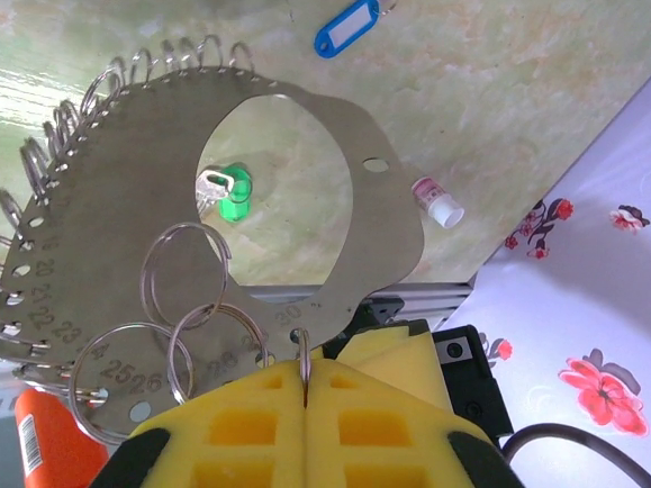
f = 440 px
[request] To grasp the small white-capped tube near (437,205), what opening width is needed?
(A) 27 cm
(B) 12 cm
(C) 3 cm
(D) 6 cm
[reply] (C) 3 cm
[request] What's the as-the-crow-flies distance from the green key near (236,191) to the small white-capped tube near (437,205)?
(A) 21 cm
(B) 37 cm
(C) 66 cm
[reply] (A) 21 cm
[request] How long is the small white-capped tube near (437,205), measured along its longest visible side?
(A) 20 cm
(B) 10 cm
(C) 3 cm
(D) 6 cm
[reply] (D) 6 cm
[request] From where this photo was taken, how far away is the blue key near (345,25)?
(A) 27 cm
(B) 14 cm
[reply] (A) 27 cm
